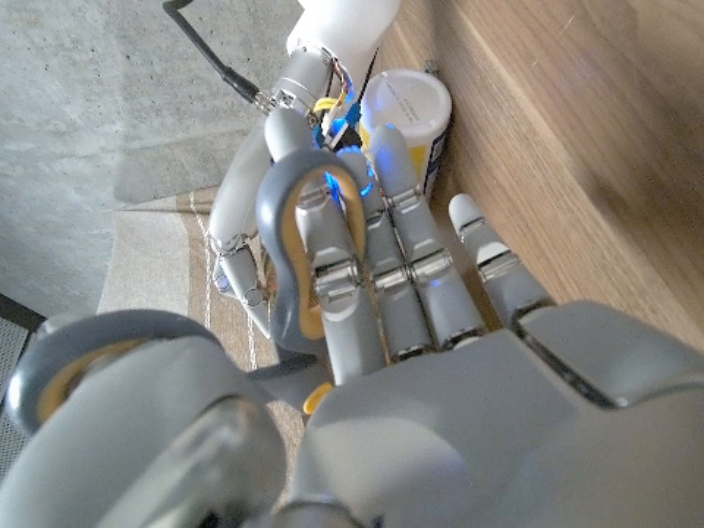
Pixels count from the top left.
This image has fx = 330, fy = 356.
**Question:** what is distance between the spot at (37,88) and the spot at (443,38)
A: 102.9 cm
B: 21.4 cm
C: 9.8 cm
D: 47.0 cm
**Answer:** A

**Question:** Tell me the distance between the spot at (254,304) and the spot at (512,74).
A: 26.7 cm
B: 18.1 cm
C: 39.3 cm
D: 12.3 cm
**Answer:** A

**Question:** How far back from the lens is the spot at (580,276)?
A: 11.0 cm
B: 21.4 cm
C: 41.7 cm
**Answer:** B

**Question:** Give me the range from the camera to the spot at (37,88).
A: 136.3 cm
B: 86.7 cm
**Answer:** B

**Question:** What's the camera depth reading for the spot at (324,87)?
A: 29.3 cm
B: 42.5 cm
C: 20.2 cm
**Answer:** A

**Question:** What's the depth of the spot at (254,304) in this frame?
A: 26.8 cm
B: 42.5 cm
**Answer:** A

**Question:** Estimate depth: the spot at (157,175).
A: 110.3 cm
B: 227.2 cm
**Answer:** A

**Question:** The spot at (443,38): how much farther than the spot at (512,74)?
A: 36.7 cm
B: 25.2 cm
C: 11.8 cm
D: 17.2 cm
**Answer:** C

